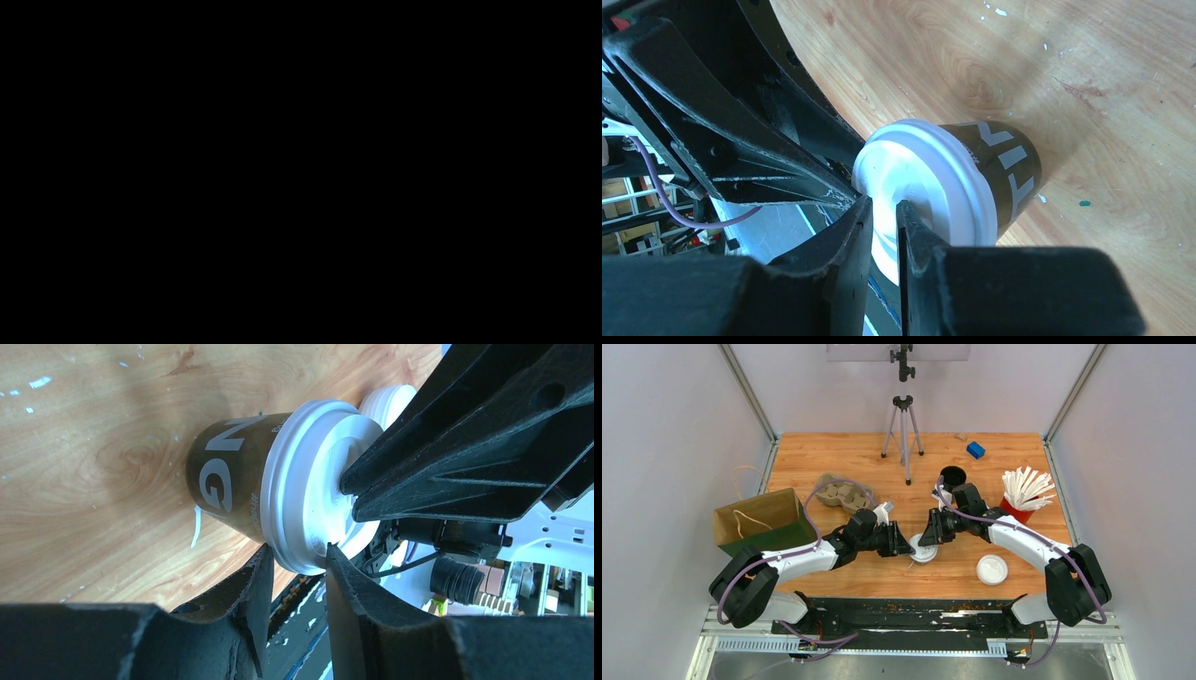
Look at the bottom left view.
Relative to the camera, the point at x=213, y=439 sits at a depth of eighteen centimetres.
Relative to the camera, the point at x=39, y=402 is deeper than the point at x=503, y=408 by three centimetres.
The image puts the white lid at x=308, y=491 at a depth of twelve centimetres.
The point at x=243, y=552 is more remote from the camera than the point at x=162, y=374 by seven centimetres.
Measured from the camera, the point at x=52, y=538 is fourteen centimetres away.
